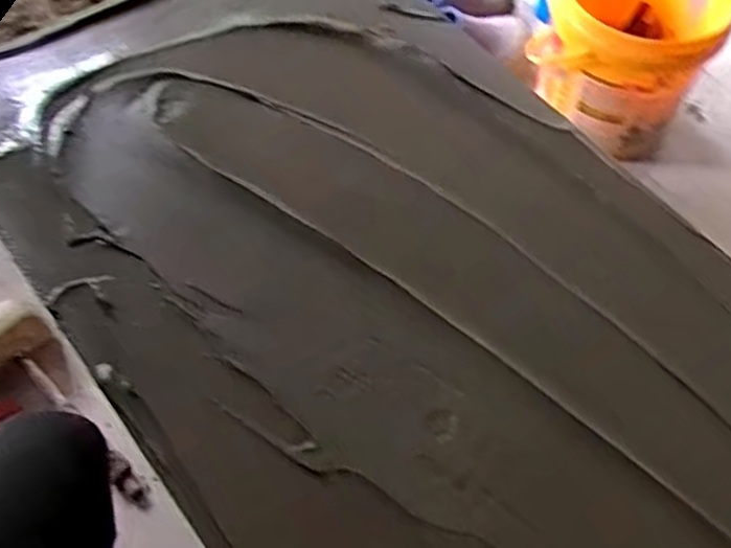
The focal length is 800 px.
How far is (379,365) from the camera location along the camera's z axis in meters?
0.61

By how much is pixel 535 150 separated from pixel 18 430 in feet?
1.79

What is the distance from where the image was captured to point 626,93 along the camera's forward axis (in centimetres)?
107.4

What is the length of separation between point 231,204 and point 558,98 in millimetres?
610

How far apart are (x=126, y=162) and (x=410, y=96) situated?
28.6 cm

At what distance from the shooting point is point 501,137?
77.6 centimetres

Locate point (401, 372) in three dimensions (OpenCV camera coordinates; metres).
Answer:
(0.027, 0.075, 0.607)

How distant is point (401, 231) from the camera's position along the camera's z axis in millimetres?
747

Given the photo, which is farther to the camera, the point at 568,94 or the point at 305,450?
the point at 568,94

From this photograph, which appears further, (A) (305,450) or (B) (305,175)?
(B) (305,175)

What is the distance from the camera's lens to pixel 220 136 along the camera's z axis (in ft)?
2.44

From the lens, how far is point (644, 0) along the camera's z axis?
1.18 m

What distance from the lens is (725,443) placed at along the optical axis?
65.8 cm

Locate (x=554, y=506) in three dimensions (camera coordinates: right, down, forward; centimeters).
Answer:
(15.3, 18.9, 64.5)

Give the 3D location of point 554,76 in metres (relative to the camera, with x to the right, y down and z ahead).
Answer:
(0.263, -0.274, 1.105)

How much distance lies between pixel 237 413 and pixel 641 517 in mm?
340

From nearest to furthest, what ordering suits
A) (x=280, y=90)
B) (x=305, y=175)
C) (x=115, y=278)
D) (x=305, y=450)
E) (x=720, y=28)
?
(x=305, y=450) < (x=115, y=278) < (x=305, y=175) < (x=280, y=90) < (x=720, y=28)

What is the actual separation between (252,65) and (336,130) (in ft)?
0.52

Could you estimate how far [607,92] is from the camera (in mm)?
1086

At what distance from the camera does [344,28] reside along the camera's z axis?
78.3 centimetres

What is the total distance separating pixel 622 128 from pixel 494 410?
2.143ft

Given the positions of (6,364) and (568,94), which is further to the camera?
(568,94)

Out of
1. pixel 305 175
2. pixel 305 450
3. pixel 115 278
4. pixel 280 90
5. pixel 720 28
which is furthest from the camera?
pixel 720 28
